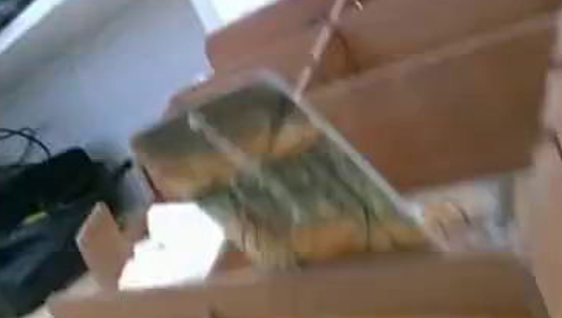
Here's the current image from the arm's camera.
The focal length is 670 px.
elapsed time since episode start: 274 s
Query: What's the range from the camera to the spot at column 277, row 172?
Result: 14.8 cm
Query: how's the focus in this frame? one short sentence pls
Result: The frame is quite blurry, with soft edges throughout.
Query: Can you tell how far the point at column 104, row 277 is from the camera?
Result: 26.8 cm
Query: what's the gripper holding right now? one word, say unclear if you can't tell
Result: Unclear
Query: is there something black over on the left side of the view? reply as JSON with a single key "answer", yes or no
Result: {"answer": "yes"}
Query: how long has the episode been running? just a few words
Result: 274 s since start
